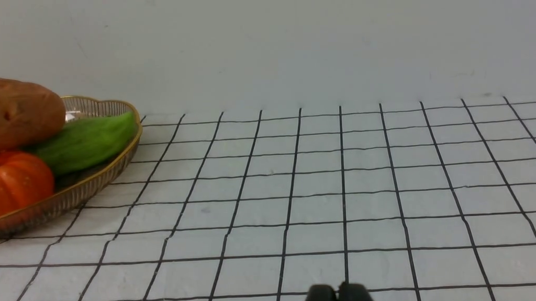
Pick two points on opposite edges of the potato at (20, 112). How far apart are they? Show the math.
True span ≈ 6.7 cm
Endpoints: (20, 81), (20, 147)
Span in the image = 147 − 81 = 66 px
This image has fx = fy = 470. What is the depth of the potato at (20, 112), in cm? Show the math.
Distance from the camera = focal length × true span / span in the image = 470 × 6.7 / 66 = 47.7 cm
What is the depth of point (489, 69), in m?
0.612
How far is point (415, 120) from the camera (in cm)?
59.8
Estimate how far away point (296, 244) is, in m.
0.416
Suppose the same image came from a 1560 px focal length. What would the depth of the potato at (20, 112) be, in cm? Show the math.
Distance from the camera = focal length × true span / span in the image = 1560 × 6.7 / 66 = 158.4 cm
